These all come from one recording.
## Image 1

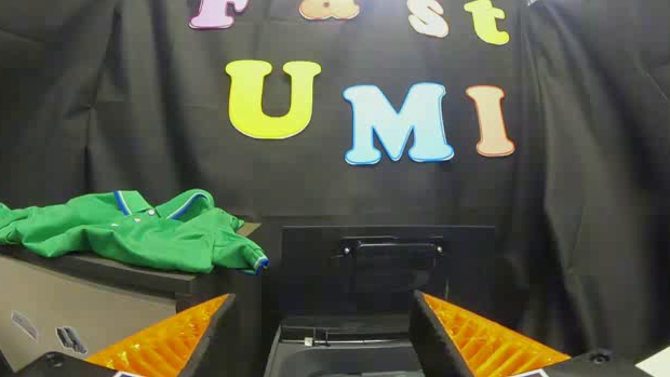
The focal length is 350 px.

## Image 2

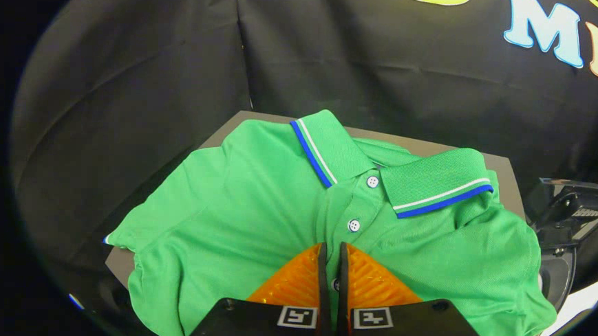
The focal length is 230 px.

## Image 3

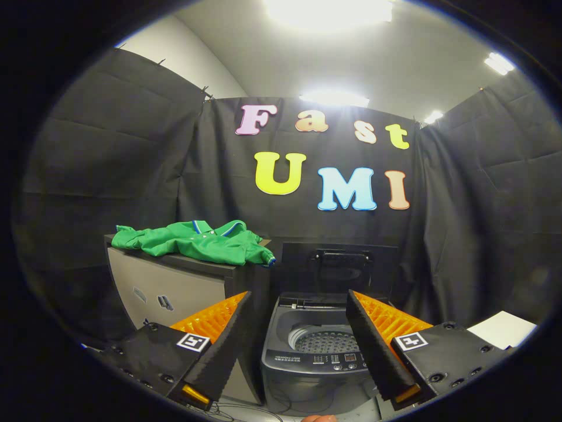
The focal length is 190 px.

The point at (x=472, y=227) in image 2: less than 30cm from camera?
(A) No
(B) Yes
B

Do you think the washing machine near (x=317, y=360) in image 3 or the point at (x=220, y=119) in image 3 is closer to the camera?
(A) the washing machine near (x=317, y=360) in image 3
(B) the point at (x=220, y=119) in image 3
A

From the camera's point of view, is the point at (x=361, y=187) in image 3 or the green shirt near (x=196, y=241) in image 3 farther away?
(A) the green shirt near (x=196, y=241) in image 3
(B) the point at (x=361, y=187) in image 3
B

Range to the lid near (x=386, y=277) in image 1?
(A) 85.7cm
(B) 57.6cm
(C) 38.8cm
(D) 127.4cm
B

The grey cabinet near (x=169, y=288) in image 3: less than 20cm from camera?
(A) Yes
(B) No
B

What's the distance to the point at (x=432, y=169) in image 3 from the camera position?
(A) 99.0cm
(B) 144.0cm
A

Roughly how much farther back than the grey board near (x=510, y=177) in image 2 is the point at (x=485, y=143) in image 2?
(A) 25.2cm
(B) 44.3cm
B

